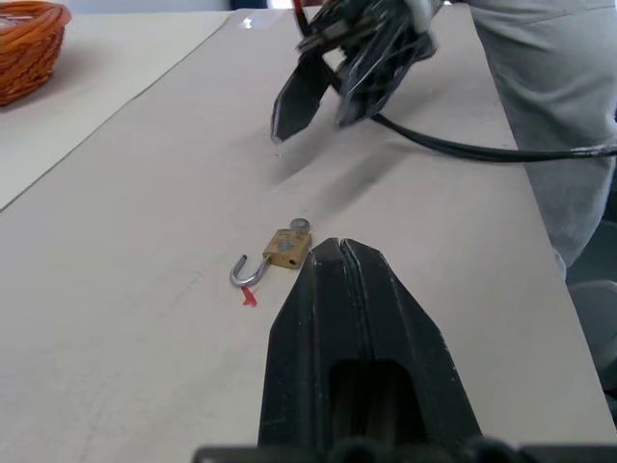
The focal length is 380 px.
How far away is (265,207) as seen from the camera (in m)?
0.266

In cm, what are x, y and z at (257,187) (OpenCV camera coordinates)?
(-3.7, -3.4, 28.3)

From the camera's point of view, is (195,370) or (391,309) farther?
(195,370)

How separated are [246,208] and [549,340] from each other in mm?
192

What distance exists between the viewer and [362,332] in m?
0.063

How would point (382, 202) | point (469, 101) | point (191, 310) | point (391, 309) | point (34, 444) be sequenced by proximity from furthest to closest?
point (469, 101), point (382, 202), point (191, 310), point (34, 444), point (391, 309)

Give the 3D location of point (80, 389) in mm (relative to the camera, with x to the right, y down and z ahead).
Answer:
(-107, 73, 179)

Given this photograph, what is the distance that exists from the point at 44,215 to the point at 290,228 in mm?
185

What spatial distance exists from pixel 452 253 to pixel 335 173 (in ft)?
0.354

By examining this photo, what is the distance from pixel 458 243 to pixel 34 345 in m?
0.240

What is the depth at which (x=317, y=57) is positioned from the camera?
26.2 cm

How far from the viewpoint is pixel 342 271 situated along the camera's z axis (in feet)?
0.253

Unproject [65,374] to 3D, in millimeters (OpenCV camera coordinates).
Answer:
(-118, 69, 185)

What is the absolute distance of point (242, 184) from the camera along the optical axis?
0.288m

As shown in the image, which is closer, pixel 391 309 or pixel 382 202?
pixel 391 309

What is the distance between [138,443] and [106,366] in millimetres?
45

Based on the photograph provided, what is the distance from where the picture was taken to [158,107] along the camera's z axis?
401 mm

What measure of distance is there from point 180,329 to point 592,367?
0.638ft

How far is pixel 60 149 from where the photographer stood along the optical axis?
0.351 meters

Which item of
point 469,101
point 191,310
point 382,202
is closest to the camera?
point 191,310

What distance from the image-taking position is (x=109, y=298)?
218 millimetres

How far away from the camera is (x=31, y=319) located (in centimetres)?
21.0
